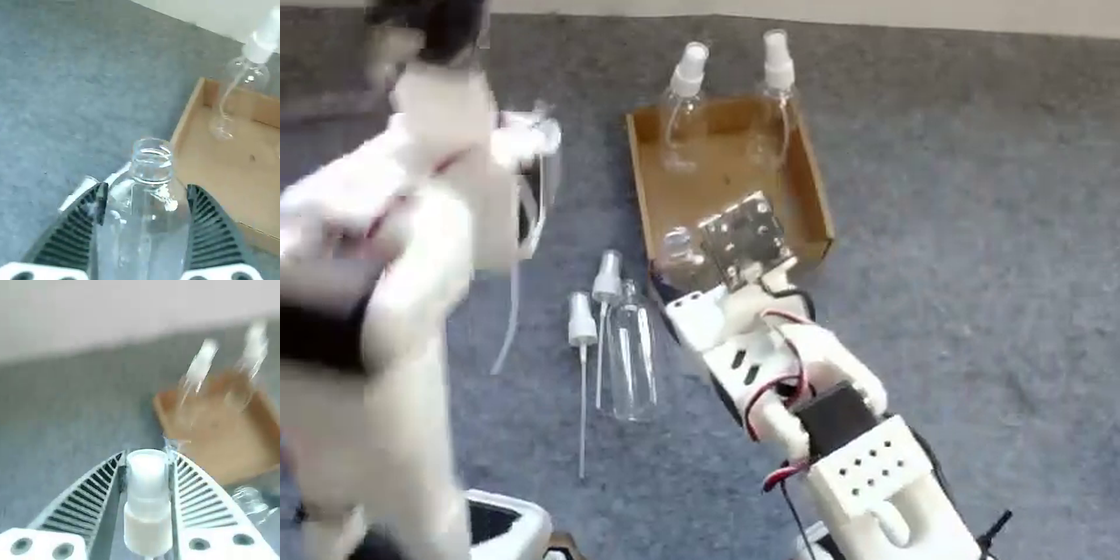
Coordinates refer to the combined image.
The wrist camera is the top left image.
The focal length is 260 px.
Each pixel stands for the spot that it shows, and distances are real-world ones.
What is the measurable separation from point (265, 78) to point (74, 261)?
22.5cm

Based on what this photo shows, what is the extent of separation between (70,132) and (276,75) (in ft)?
0.954

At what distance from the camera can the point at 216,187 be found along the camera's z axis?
26.6cm

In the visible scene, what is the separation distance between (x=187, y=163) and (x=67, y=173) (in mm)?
126

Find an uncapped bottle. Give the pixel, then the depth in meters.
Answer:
(149, 204), 0.108 meters

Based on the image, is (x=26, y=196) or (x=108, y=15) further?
(x=108, y=15)

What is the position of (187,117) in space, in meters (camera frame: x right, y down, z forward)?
(0.049, -0.023, 0.269)

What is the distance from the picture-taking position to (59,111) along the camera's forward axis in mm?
330

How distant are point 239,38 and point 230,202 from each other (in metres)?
0.283

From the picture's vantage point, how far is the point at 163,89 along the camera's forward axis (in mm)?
352

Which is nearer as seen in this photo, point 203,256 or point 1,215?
point 203,256

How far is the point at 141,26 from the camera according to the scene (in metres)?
0.438

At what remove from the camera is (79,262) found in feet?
0.266

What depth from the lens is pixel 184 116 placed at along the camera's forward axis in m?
0.269

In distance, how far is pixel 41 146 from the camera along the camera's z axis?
0.985ft

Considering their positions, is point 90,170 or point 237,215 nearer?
point 237,215

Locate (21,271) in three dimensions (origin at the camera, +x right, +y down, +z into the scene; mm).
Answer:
(-31, 34, 71)

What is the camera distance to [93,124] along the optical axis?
1.039 ft
